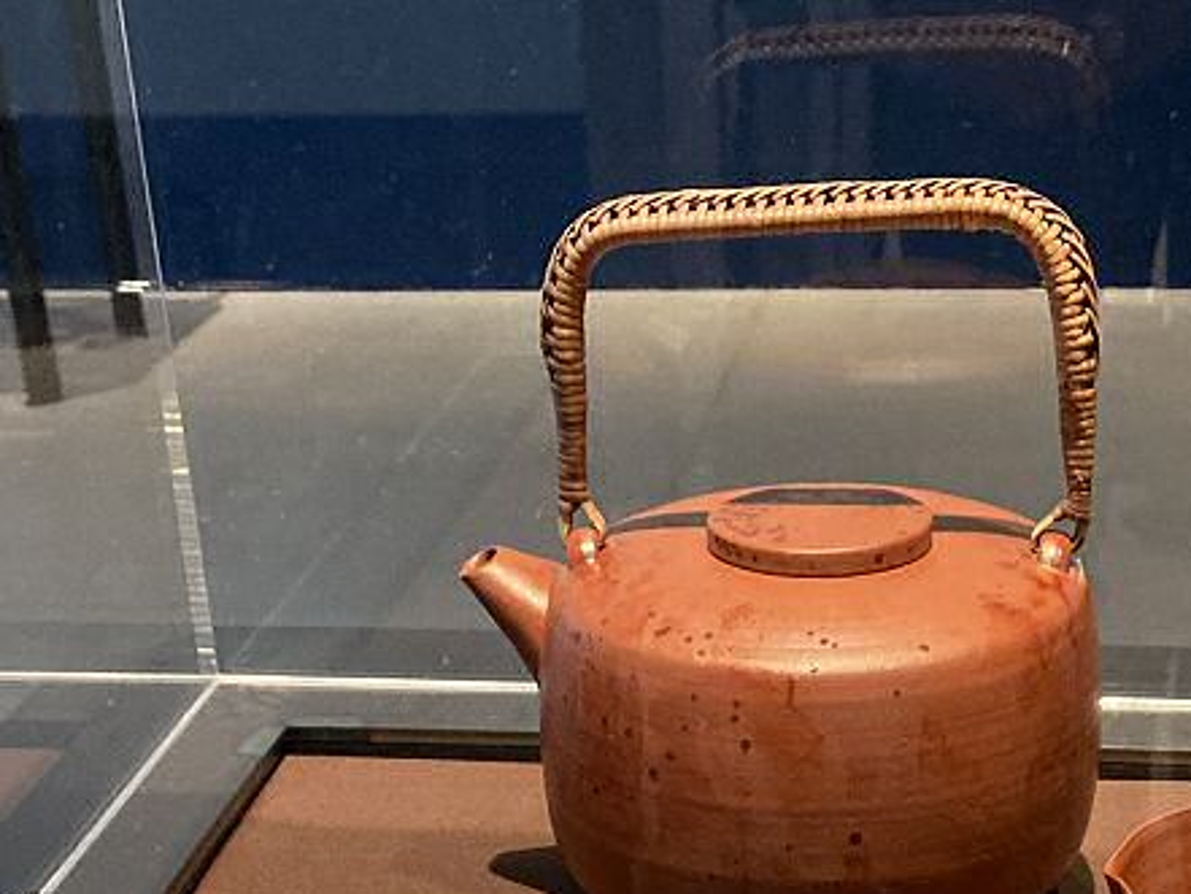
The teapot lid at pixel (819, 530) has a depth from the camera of 94.3cm.
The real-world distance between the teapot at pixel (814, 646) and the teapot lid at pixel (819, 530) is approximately 4.7cm.
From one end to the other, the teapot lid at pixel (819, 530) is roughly 6.0cm.
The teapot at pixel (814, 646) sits 91.0cm from the camera.
